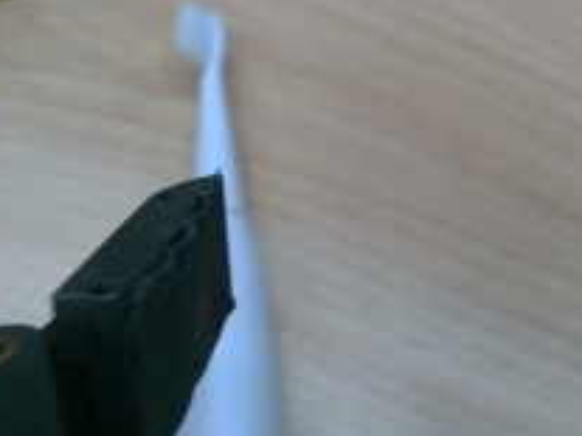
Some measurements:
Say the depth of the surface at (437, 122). 20.4 cm.
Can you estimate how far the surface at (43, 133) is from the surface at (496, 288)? 14.9 cm.
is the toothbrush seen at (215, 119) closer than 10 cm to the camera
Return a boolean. False
